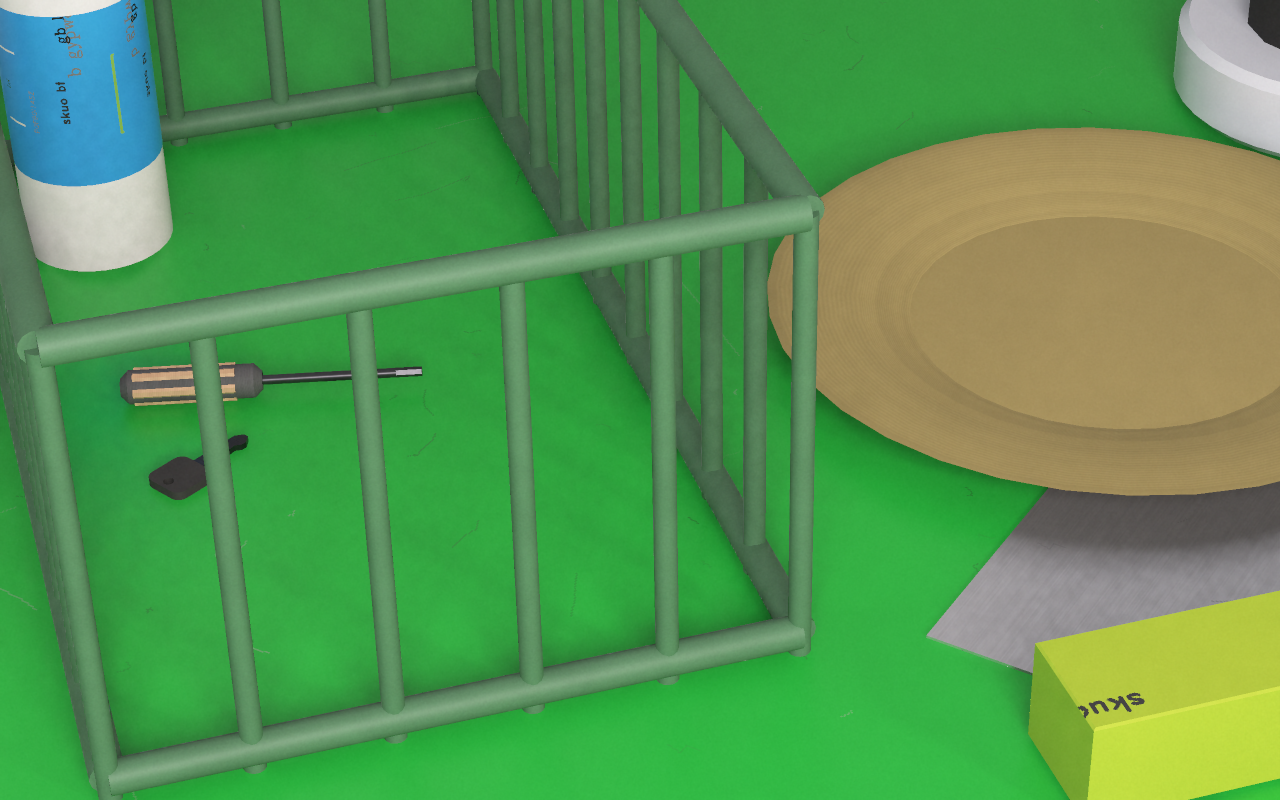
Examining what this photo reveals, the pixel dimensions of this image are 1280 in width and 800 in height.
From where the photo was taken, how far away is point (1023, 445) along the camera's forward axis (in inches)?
40.70

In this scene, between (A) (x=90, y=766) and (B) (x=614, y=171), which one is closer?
(A) (x=90, y=766)

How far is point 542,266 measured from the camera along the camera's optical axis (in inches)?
33.06

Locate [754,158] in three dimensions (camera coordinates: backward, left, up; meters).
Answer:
(-0.888, -0.035, 0.075)

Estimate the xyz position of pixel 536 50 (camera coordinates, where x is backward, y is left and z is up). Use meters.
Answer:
(-1.174, 0.042, 0.143)

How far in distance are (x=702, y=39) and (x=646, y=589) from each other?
190mm

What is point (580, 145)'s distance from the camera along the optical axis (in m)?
1.247

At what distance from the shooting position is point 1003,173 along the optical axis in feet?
3.923

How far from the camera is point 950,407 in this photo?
1057 millimetres

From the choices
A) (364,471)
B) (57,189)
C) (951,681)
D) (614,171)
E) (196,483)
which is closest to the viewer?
(364,471)

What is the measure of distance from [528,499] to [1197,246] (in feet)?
1.270

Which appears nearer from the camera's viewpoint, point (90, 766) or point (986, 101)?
point (90, 766)

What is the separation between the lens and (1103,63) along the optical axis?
1301mm

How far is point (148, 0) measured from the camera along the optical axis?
1371 millimetres

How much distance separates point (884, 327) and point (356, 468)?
0.698ft

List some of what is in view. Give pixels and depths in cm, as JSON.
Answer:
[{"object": "plate", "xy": [1058, 308], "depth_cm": 112.2}]

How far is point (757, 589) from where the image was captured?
0.975m

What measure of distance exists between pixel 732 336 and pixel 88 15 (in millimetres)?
278
